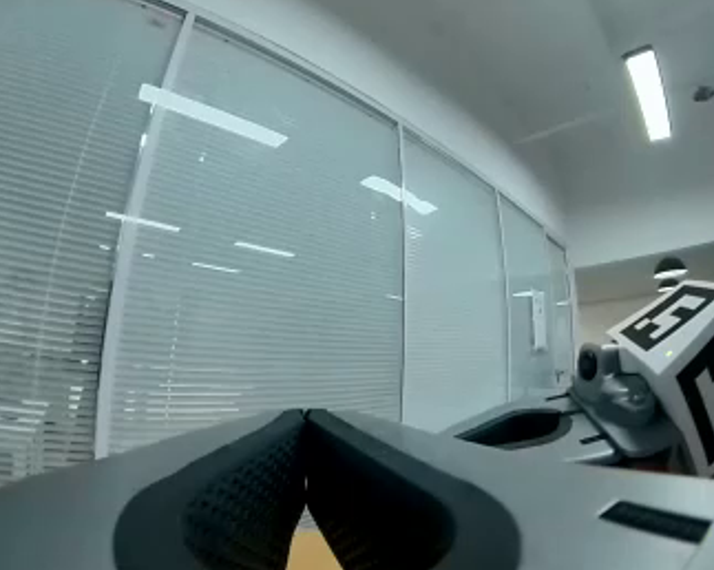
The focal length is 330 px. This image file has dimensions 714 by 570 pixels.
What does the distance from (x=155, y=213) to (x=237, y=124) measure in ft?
1.44

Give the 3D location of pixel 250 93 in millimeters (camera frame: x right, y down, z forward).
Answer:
(-372, -698, 1052)

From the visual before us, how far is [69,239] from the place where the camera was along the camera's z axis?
62.8 centimetres

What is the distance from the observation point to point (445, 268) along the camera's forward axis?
1.82 meters

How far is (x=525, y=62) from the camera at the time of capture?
2.49 m

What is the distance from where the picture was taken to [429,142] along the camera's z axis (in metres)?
1.85

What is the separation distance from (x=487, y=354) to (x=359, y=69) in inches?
72.08

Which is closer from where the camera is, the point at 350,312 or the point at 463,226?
the point at 350,312

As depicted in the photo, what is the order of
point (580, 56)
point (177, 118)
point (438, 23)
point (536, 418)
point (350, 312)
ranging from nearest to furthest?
point (536, 418) < point (177, 118) < point (350, 312) < point (438, 23) < point (580, 56)

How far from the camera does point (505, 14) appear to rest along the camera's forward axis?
206.1cm

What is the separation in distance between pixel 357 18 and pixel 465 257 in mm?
1554

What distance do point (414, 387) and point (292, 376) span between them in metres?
0.70

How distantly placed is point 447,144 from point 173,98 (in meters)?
1.71

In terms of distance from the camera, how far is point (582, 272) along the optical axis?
12.796ft

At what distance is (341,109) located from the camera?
54.65 inches

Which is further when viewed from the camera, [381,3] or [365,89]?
[381,3]

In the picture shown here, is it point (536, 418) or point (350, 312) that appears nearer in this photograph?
point (536, 418)

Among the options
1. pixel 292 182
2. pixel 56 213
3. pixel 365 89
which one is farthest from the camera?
pixel 365 89

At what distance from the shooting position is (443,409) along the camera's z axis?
171.3cm

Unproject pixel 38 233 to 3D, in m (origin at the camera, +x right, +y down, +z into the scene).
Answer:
(-0.748, -0.108, 0.572)

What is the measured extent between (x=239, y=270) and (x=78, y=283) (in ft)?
1.51

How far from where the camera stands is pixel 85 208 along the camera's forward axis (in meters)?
0.66

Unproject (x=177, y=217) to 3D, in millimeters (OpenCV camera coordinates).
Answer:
(-505, -187, 845)
